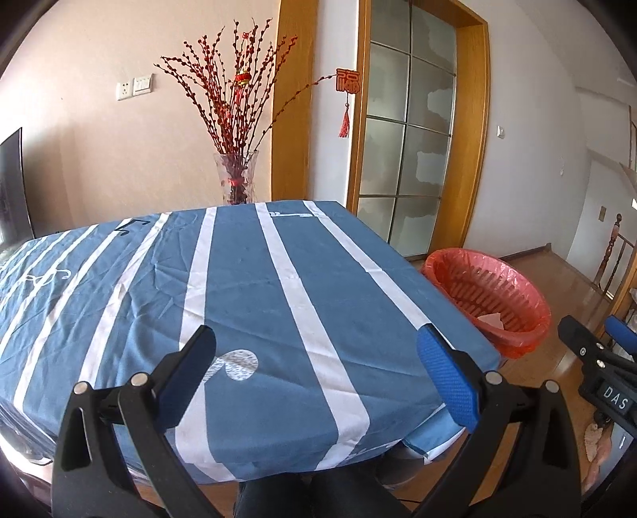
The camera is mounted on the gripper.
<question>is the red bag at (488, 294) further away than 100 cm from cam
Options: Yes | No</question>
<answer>No</answer>
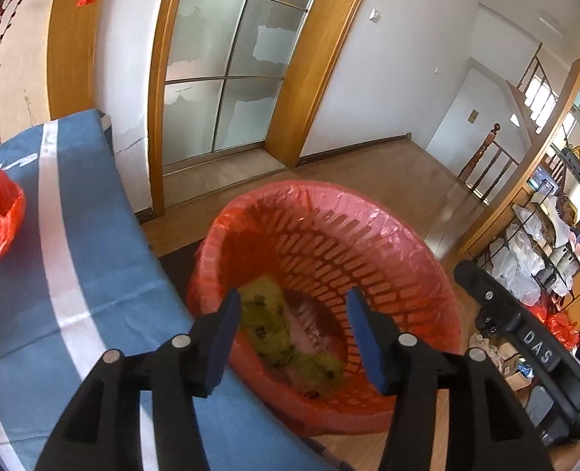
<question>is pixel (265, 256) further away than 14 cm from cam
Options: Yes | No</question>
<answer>Yes</answer>
